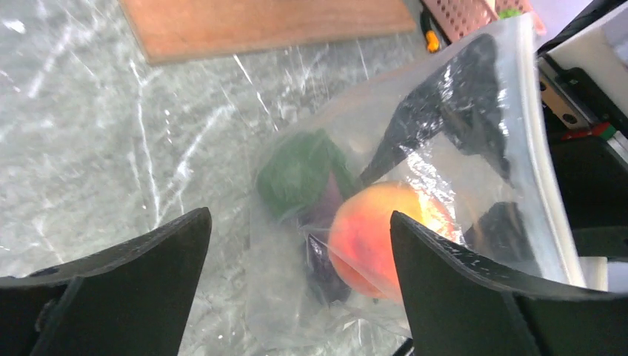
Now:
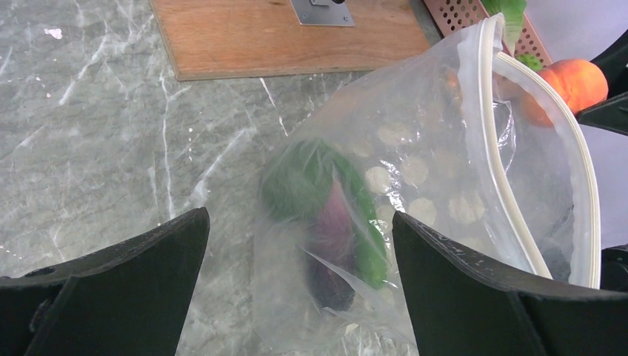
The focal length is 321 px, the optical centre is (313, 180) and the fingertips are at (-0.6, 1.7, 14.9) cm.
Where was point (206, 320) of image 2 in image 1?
[201, 295]
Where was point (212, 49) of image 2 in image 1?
[181, 30]
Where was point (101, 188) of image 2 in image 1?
[81, 176]
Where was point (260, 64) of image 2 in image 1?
[232, 42]
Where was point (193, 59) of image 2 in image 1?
[162, 42]
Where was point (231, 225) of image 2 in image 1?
[217, 202]
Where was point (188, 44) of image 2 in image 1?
[156, 27]
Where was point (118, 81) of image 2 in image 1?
[88, 70]
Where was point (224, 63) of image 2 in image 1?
[195, 43]
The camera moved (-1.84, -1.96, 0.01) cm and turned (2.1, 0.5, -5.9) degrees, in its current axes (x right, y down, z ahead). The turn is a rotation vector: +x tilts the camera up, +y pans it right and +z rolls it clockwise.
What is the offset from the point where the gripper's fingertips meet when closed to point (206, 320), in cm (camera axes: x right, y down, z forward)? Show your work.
In image 1: (201, 295)
Lens distortion: small
Corrected for the turn = (201, 295) rotated by (-2.1, -0.5, 5.9) degrees = (184, 296)
Disparity in y = 296 - 320 = -24 px
Pixels from centre = 296 - 180 = 116 px
Depth = (focal length · move down - pixels from centre · move ahead) / disparity = (321 · (-1.96) - 116 · 0.01) / (-24) = (-629.16 - 1.16) / (-24) = -630.32 / (-24) = 26.3 cm
Right of the camera = (x - centre x) · depth / focal length = (206 - 313) · 26.3 / 321 = -8.8 cm
Down from the camera = (y - centre y) · depth / focal length = (320 - 180) · 26.3 / 321 = 11.5 cm
Offset = (right, down, depth) - fingertips = (-8.8, 11.5, 26.3) - (-0.6, 1.7, 14.9) = (-8.2, 9.8, 11.4) cm
Would the fingertips close on that exact spot? no
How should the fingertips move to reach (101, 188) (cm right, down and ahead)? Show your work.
In image 1: (81, 176)
Lens distortion: small
Corrected for the turn = (81, 176) rotated by (-2.1, -0.5, 5.9) degrees = (78, 164)
Disparity in y = 164 - 188 = -24 px
Pixels from centre = 164 - 180 = -16 px
Depth = (focal length · move down - pixels from centre · move ahead) / disparity = (321 · (-1.96) - (-16) · 0.01) / (-24) = (-629.16 - (-0.16)) / (-24) = -629 / (-24) = 26.2 cm
Right of the camera ≈ -17.5 cm
Down from the camera ≈ 0.7 cm
Offset = (right, down, depth) - fingertips = (-17.5, 0.7, 26.2) - (-0.6, 1.7, 14.9) = (-16.9, -1.0, 11.3) cm
Would the fingertips close on that exact spot? no
